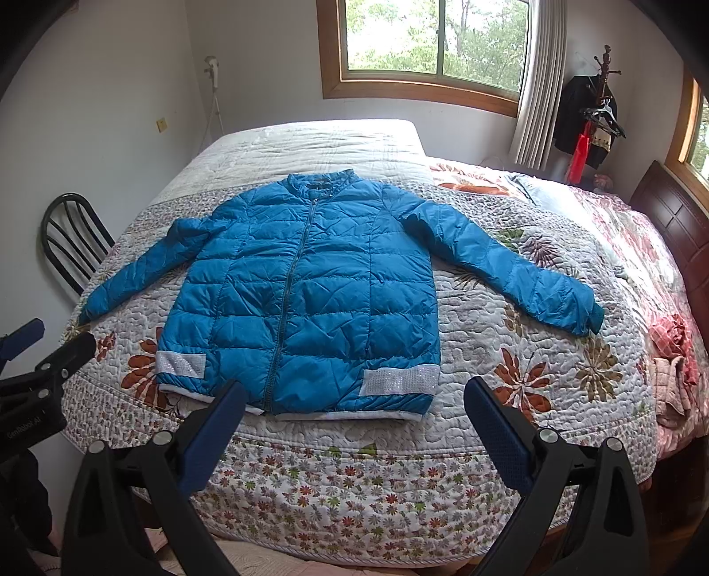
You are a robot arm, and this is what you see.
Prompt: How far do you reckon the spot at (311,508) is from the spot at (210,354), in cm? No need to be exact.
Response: 26 cm.

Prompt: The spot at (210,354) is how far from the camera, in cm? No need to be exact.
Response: 36 cm.

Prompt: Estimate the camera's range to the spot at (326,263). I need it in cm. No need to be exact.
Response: 44 cm.

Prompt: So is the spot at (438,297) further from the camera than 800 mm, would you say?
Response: No.

